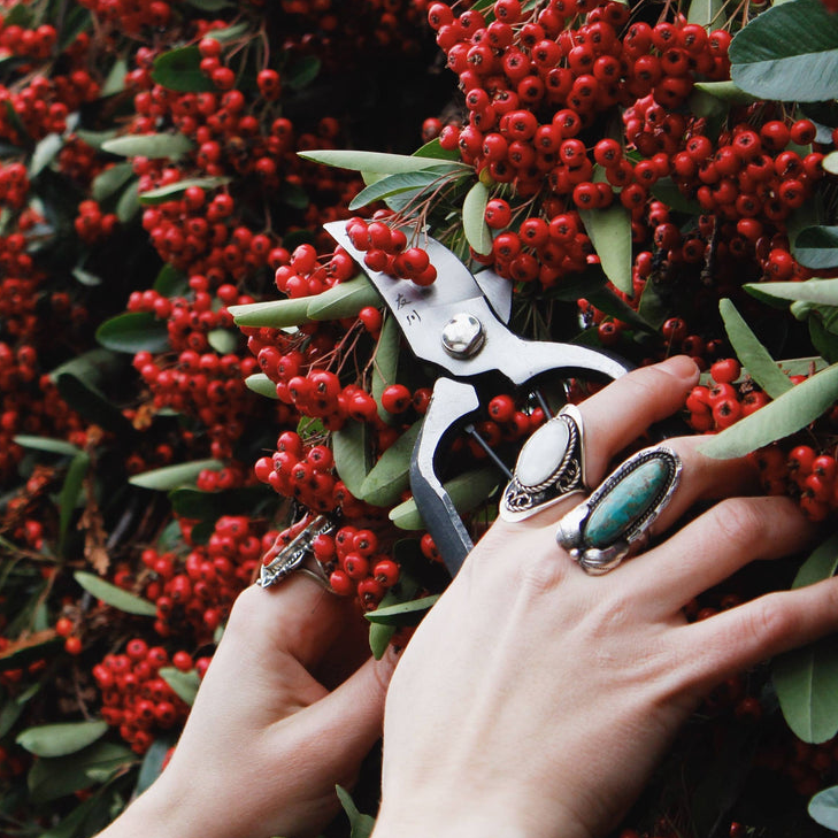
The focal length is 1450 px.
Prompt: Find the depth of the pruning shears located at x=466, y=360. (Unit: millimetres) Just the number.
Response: 427

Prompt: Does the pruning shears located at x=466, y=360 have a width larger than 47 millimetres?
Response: Yes.

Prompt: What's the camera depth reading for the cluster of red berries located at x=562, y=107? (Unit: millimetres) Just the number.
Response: 427

